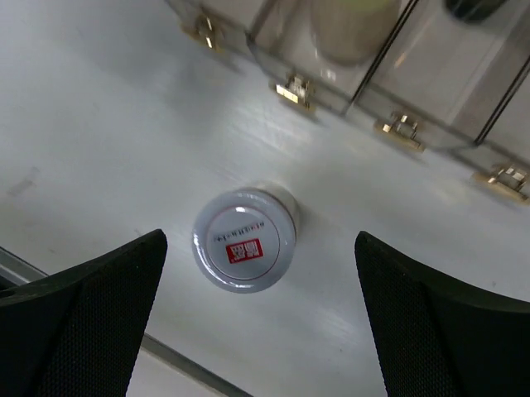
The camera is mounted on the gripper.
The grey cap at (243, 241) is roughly 6.1 cm across.
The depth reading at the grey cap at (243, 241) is 18.7 cm.
